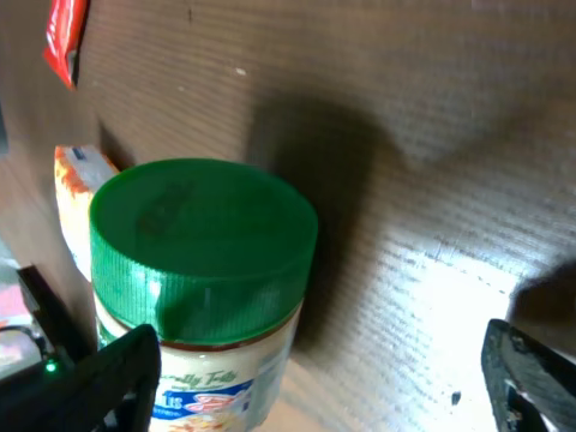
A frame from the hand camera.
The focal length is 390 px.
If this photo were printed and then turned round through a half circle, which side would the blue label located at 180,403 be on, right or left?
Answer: right
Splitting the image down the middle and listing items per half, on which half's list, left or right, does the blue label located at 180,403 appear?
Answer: left
